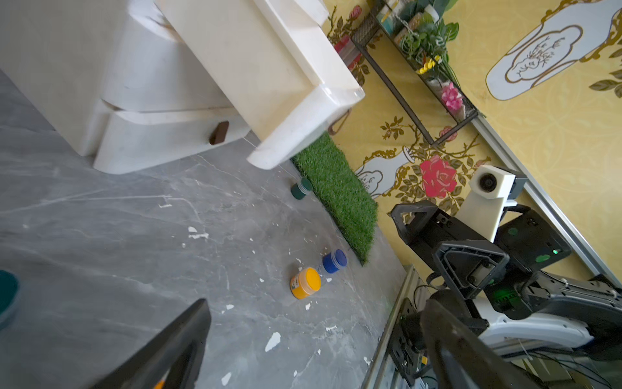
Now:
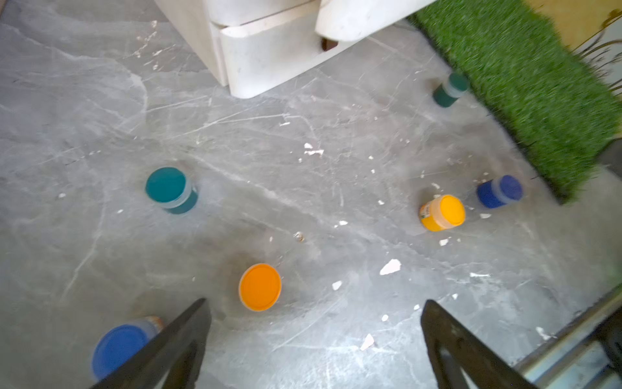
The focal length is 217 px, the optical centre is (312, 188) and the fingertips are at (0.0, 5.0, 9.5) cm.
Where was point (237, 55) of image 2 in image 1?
[126, 136]
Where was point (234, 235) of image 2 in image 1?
[86, 356]
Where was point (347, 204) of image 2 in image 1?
[233, 286]
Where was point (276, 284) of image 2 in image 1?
out of view
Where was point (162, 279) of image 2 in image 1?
out of view
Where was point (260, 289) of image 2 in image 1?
out of view
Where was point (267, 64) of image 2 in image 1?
[156, 148]
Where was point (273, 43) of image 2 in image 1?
[170, 133]
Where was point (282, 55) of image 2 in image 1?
[173, 142]
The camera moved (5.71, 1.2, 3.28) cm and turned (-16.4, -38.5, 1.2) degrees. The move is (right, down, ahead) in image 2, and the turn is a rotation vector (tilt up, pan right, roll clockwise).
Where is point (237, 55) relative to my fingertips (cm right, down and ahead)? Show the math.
Match in image 1: (126, 136)
Lens distortion: small
With the camera's turn undone = (126, 136) rotated by (16.4, 38.5, -1.2) degrees = (296, 88)
Parallax in x = 296 - 237 = 59 px
Pixels from centre = 296 - 312 = -16 px
Depth = (focal length · move right - pixels from centre · move ahead) / parallax = (217 · 5.71 - (-16) · 3.28) / 59 = (1239.07 - (-52.48)) / 59 = 1291.55 / 59 = 21.9 cm
Right of the camera ≈ -7.6 cm
Down from the camera ≈ -12.6 cm
Offset = (right, down, depth) - fingertips = (-7.6, -12.6, 21.9) - (0.0, 5.0, 9.5) = (-7.6, -17.6, 12.4) cm
Would the fingertips close on that exact spot? no
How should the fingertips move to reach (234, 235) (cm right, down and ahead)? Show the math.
Match in image 1: (86, 356)
Lens distortion: small
With the camera's turn undone = (86, 356) rotated by (16.4, 38.5, -1.2) degrees = (296, 243)
Parallax in x = 296 - 234 = 62 px
Pixels from centre = 296 - 312 = -16 px
Depth = (focal length · move right - pixels from centre · move ahead) / parallax = (217 · 5.71 - (-16) · 3.28) / 62 = (1239.07 - (-52.48)) / 62 = 1291.55 / 62 = 20.8 cm
Right of the camera ≈ -7.5 cm
Down from the camera ≈ 4.2 cm
Offset = (right, down, depth) - fingertips = (-7.5, 4.2, 20.8) - (0.0, 5.0, 9.5) = (-7.5, -0.8, 11.3) cm
Would the fingertips close on that exact spot? no
